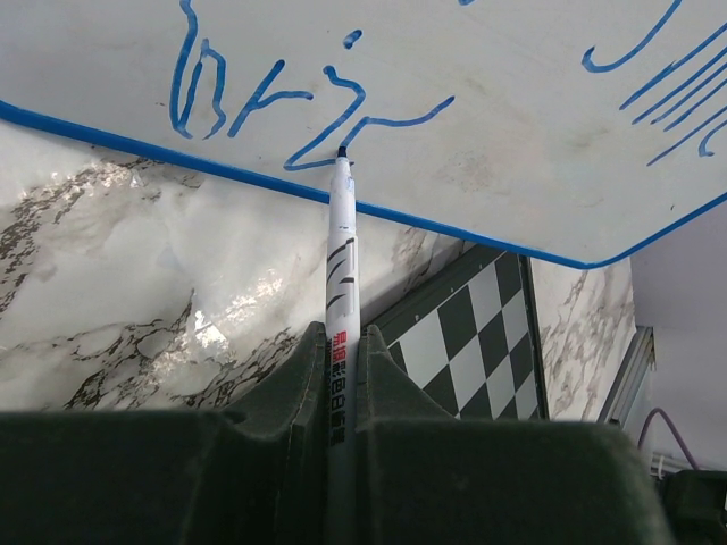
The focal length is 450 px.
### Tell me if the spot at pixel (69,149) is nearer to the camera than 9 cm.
No

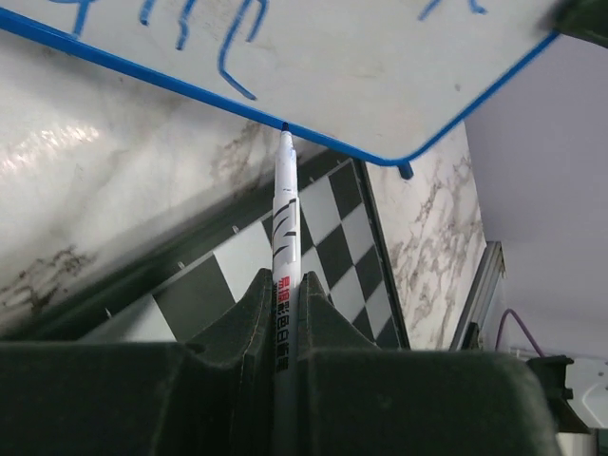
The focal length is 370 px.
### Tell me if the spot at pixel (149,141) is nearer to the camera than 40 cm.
Yes

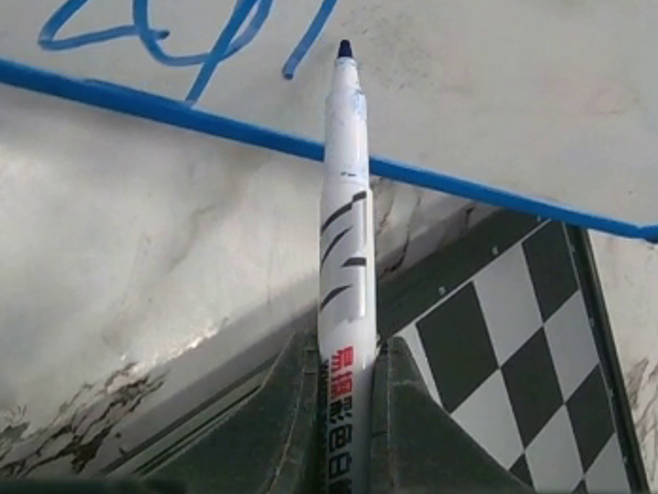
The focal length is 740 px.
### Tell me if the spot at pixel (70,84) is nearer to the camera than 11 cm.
No

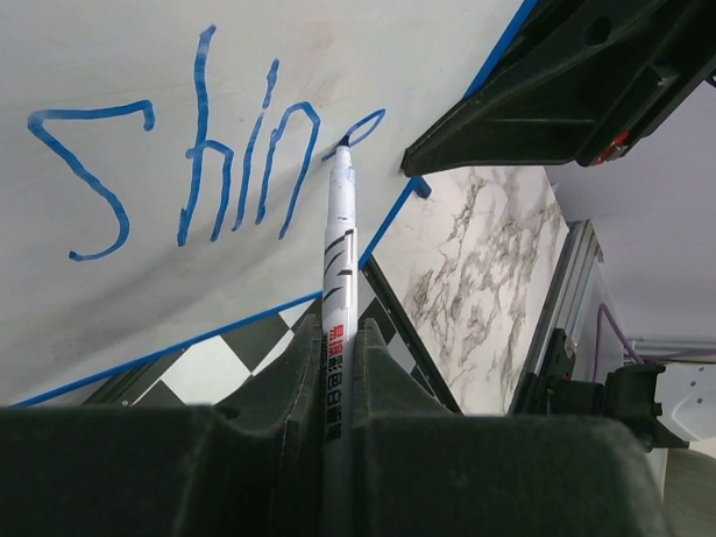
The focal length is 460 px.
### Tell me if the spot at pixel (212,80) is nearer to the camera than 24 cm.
Yes

